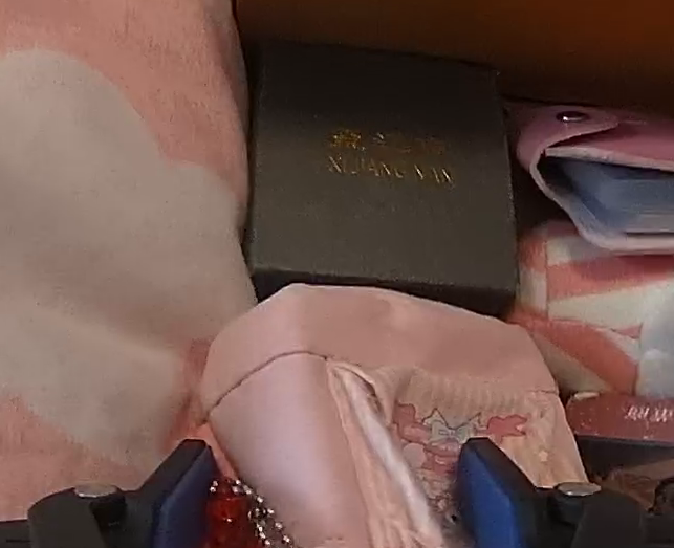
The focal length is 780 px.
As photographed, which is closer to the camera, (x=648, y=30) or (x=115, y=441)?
(x=115, y=441)

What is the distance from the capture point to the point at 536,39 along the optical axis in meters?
0.21

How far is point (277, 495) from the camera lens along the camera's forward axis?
137 mm

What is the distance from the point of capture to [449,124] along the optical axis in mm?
217

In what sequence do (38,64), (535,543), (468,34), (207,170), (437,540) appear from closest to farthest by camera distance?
(535,543)
(437,540)
(38,64)
(207,170)
(468,34)

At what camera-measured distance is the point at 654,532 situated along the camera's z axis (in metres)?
0.09

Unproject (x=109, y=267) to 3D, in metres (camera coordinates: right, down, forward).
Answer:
(-0.046, -0.001, 0.155)

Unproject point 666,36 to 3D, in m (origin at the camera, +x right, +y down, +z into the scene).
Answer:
(0.092, -0.067, 0.200)

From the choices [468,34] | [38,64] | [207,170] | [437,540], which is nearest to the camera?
[437,540]

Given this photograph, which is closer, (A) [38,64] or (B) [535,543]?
(B) [535,543]

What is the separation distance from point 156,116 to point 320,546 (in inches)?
3.92

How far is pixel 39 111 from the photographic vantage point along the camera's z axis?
0.15 m

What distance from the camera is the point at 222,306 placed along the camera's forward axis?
0.576 ft

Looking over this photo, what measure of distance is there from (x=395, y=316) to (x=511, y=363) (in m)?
0.03

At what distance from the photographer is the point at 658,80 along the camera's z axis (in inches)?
9.05

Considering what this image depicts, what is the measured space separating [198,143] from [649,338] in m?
0.13

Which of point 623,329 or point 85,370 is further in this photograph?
point 623,329

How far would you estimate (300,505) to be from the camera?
13.4cm

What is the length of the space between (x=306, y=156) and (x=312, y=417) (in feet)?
0.29

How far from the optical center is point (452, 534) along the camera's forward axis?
0.13 meters

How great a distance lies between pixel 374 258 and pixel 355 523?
8.2cm

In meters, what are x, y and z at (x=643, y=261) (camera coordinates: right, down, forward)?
(0.085, -0.004, 0.208)
